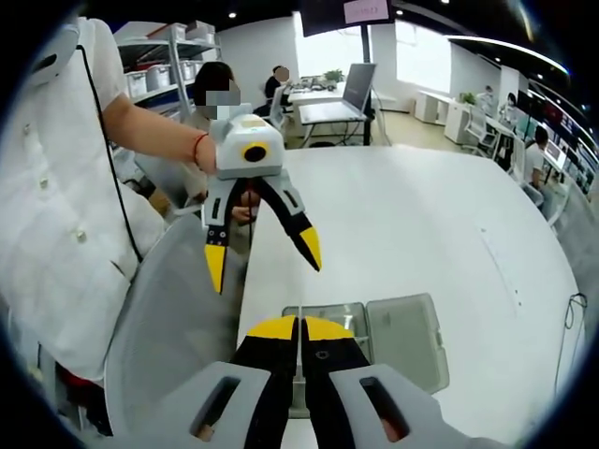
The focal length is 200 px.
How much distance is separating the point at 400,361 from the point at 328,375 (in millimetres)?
235

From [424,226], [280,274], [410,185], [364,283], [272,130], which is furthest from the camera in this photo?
[410,185]

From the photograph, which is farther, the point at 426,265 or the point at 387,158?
the point at 387,158

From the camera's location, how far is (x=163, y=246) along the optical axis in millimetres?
240

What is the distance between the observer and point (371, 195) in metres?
0.489

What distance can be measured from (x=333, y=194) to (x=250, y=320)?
364 mm

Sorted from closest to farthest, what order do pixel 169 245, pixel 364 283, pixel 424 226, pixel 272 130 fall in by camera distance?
pixel 272 130 → pixel 169 245 → pixel 364 283 → pixel 424 226

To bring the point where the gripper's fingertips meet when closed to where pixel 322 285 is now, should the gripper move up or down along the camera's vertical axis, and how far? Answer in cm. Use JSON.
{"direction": "down", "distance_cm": 3.6}

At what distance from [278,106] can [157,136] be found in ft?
7.666

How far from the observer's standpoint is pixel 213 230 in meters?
0.181

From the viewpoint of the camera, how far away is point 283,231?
43.0 centimetres

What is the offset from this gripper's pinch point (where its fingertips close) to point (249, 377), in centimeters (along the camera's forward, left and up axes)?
(-7.5, 2.1, 1.3)

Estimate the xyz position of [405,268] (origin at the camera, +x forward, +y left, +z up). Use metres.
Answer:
(0.331, -0.199, -0.075)

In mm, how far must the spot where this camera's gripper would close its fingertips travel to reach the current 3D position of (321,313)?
157

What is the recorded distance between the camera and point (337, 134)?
250.5 cm

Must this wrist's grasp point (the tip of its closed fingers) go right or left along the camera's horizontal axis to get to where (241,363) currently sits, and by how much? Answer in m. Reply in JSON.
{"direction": "left", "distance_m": 0.026}

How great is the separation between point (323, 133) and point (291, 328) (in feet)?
9.702

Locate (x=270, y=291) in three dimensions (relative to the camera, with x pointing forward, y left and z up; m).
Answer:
(0.332, 0.051, -0.109)

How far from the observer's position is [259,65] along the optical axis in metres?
3.203

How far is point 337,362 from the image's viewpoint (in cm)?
6.2

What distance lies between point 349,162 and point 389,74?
4589 mm

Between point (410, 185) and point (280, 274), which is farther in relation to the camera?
point (410, 185)

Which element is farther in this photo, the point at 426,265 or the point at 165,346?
the point at 426,265

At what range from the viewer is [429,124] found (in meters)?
3.275

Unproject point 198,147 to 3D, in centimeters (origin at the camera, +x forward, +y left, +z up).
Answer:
(24.2, 14.6, 11.8)

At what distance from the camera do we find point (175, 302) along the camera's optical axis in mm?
236

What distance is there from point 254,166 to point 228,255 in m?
0.205
